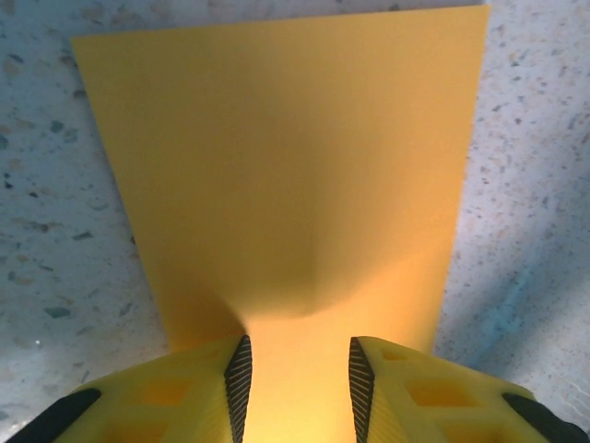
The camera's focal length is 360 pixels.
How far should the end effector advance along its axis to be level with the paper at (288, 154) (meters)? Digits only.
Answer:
0.011
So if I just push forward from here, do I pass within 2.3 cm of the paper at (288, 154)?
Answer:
No
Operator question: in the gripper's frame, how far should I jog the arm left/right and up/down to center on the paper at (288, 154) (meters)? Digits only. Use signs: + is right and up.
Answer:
-0.003, 0.049
